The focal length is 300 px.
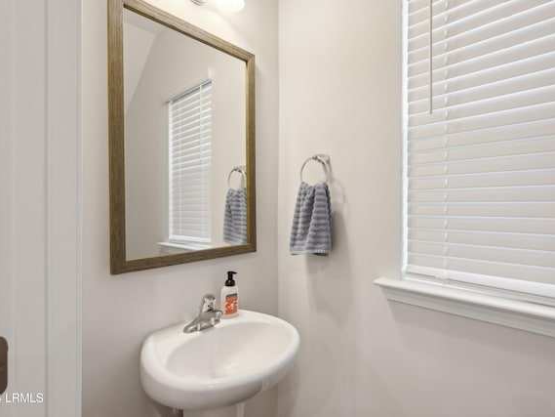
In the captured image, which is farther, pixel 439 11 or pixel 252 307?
pixel 252 307

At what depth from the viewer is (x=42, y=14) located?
1.36 ft

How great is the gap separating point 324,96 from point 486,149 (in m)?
0.67

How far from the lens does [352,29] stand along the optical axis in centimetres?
122

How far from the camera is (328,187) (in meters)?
1.30

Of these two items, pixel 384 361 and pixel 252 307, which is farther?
pixel 252 307

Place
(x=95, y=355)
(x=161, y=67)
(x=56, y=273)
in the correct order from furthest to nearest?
(x=161, y=67) → (x=95, y=355) → (x=56, y=273)

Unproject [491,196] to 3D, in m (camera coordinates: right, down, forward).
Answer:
(0.67, -0.04, 0.93)

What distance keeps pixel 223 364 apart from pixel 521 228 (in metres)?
1.11

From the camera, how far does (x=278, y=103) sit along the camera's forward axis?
152 centimetres

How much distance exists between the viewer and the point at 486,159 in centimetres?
94

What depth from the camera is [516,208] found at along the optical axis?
89cm

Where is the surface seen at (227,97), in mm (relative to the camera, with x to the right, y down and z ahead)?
(-222, -495, 1321)

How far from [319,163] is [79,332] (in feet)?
3.57

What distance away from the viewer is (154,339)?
101 centimetres

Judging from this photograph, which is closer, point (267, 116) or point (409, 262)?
point (409, 262)

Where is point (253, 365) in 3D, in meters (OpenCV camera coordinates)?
(-0.09, 0.61, 1.15)

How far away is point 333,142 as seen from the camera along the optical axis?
4.23ft

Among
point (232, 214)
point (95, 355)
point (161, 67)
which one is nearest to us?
point (95, 355)

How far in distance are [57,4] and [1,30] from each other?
0.09 m

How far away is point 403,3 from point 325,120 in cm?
50

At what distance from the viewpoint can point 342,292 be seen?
4.16 feet

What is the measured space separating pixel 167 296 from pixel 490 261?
1.11 meters
